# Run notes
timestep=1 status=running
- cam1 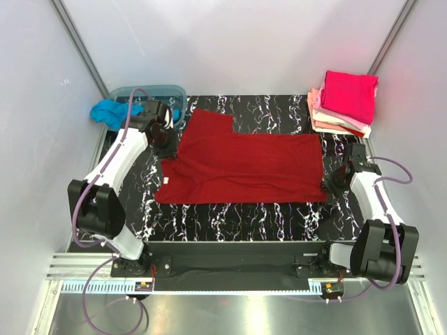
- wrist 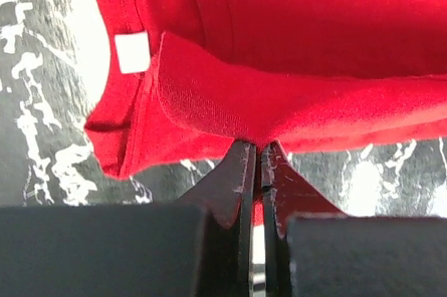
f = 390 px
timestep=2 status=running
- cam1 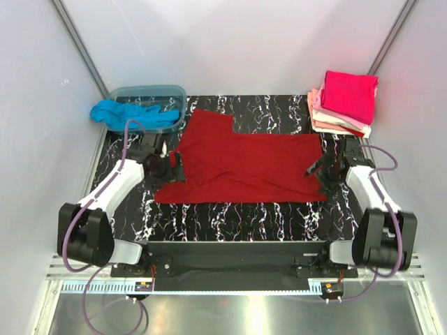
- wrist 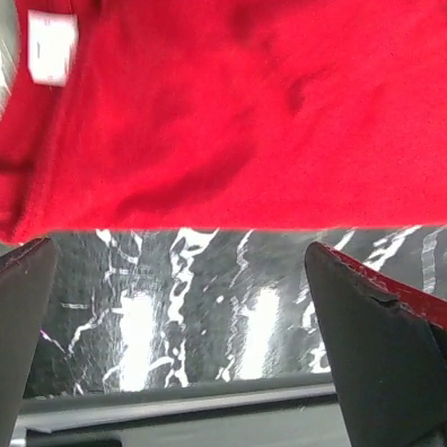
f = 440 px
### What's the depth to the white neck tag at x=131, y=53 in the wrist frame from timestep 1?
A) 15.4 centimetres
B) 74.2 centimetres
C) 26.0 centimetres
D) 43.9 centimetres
C

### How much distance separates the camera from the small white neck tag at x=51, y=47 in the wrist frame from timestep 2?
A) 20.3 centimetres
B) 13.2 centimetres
A

